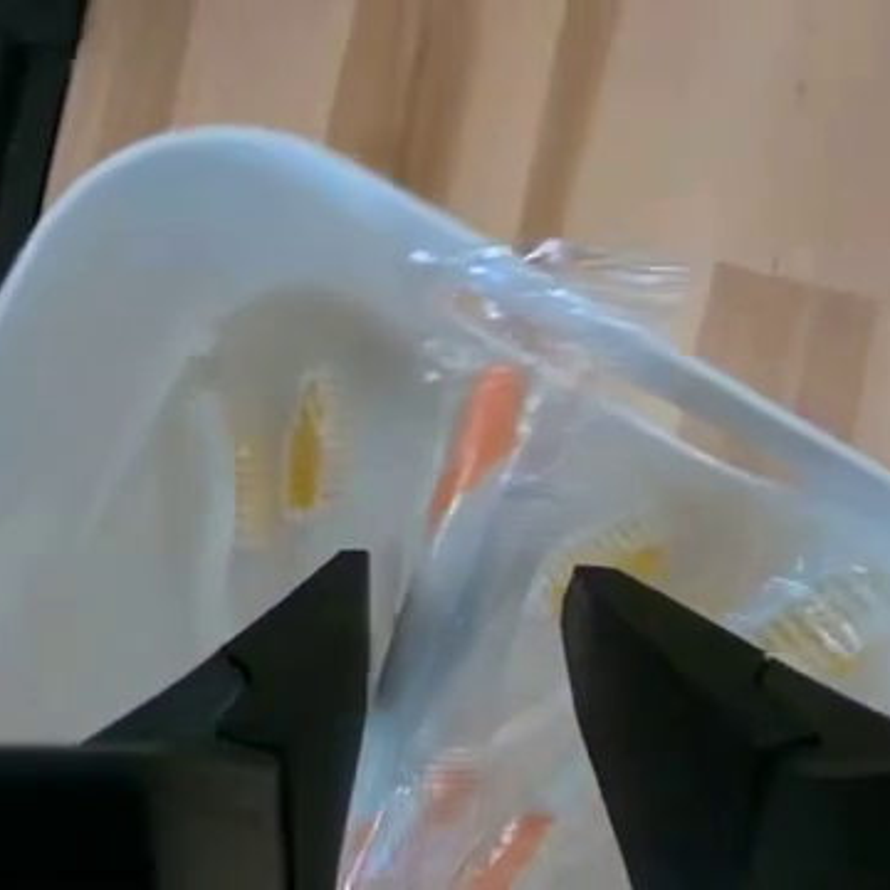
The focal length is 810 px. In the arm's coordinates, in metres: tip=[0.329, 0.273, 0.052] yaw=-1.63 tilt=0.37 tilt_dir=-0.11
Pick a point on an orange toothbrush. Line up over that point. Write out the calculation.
Orange toothbrush: pixel (473, 446)
Going straight down, the gripper lands at: (439, 540)
Offset right in the image ≈ 0.007 m
Offset up in the image ≈ 0.019 m
Image right, in the arm's axes = (cos(yaw), sin(yaw)) = (cos(-1.63), sin(-1.63)) = (-0.059, -0.998)
Image up, in the arm's axes = (-sin(yaw), cos(yaw)) = (0.998, -0.059)
Move = offset right × image right + offset up × image up = 0.007 × (-0.059, -0.998) + 0.019 × (0.998, -0.059) = (0.019, -0.008) m
Target = tip + move = (0.329, 0.273) + (0.019, -0.008) = (0.348, 0.265) m
Length of the move = √(0.019² + (-0.008)²) = 0.021 m
Lined up before the move (within 0.02 m)? 0.021 ≥ 0.02, so no
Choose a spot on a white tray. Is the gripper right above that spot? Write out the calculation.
White tray: pixel (72, 495)
Going straight down, the gripper lands at: (439, 540)
Offset right in the image ≈ -0.076 m
Offset up in the image ≈ 0.009 m
Image right, in the arm's axes = (cos(yaw), sin(yaw)) = (cos(-1.63), sin(-1.63)) = (-0.059, -0.998)
Image up, in the arm's axes = (-sin(yaw), cos(yaw)) = (0.998, -0.059)
Move = offset right × image right + offset up × image up = -0.076 × (-0.059, -0.998) + 0.009 × (0.998, -0.059) = (0.013, 0.075) m
Target = tip + move = (0.329, 0.273) + (0.013, 0.075) = (0.342, 0.348) m
Length of the move = √(0.013² + 0.075²) = 0.076 m
Lined up (within 0.02 m)? 0.076 ≥ 0.02, so no
